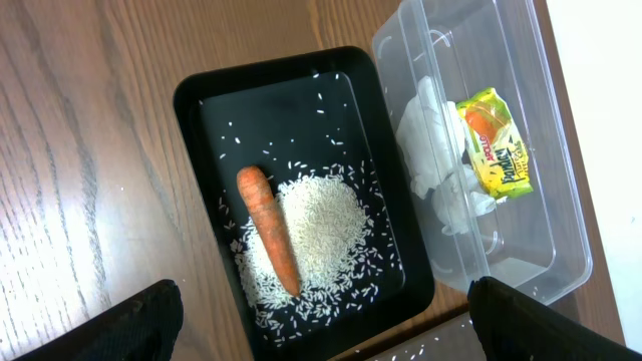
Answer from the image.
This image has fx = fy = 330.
How far sideways must you move the gripper to be aligned with the black tray at pixel (259, 95)? Use a full sentence.
Relative to the jaws, the side-to-side position of the black tray at pixel (259, 95) is 63 mm left.

How much does the wrist need to advance for the fingertips to be even with the black tray at pixel (259, 95)? Use a full sentence.
In the pointing direction, the distance still to close between the jaws and the black tray at pixel (259, 95) is 252 mm.

Along the gripper frame's vertical axis, how far is the black tray at pixel (259, 95) from where the gripper points? Use a full sentence.
The up/down offset of the black tray at pixel (259, 95) from the tool axis, in the tool frame, is 7 mm up.

